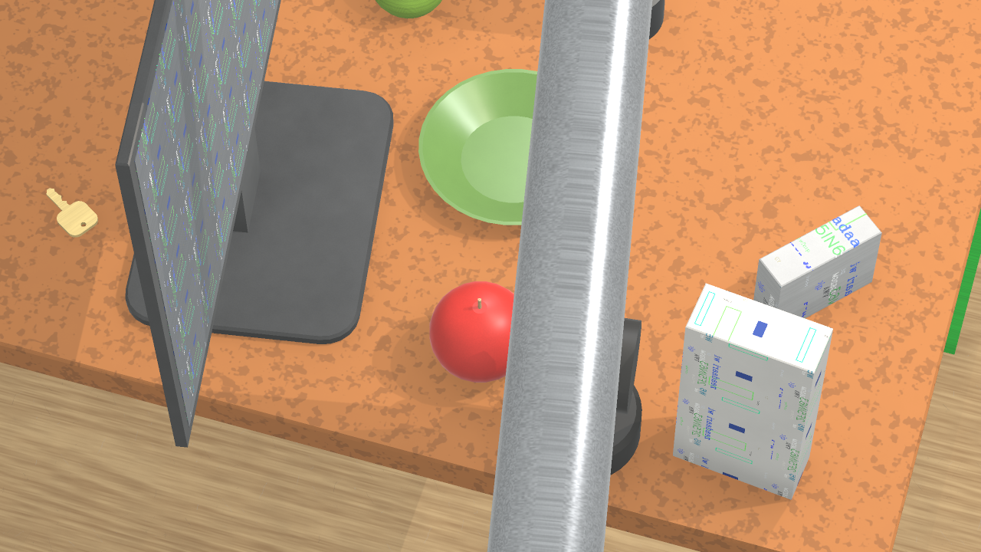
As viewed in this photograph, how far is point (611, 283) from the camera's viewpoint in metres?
1.207

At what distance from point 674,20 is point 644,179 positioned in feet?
0.491

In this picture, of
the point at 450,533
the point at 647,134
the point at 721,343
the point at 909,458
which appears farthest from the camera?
the point at 450,533

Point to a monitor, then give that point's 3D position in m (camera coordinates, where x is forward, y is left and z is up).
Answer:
[261,174], at (2.055, 0.169, 0.075)

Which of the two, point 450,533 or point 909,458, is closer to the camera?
point 909,458

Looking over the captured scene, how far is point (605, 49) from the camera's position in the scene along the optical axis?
124.0cm

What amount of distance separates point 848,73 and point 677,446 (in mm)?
360

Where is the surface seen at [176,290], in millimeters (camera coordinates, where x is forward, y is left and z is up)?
(1717, 193, -9)

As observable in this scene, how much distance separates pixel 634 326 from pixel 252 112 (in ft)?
1.021

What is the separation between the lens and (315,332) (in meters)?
1.982

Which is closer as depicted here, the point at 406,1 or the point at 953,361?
the point at 406,1

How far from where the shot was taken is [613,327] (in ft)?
3.944

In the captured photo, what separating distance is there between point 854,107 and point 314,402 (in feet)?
1.546

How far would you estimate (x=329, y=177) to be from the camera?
6.734 ft

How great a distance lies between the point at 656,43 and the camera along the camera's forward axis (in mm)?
2128

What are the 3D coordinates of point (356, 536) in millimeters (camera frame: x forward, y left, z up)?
(2830, 136, -264)

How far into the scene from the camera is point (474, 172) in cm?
206.1

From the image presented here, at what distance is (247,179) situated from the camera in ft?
6.562
